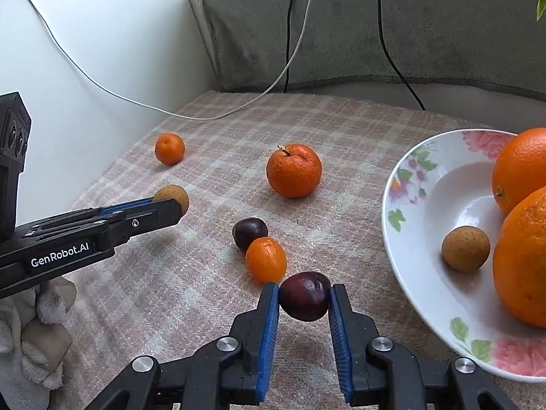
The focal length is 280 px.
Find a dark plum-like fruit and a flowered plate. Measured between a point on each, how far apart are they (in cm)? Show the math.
Dark plum-like fruit: at (304, 291), depth ≈ 11.1 cm
Flowered plate: at (439, 185), depth ≈ 16.4 cm
Offset in the image plane ≈ 10.3 cm
Depth offset = 16.4 - 11.1 = 5.3 cm
Distance = sqrt(offset in the image plane^2 + depth offset^2) = sqrt(10.3^2 + 5.3^2) = 11.6 cm
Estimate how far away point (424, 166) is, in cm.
16.6
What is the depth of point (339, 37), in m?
0.290
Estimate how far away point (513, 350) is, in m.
0.083
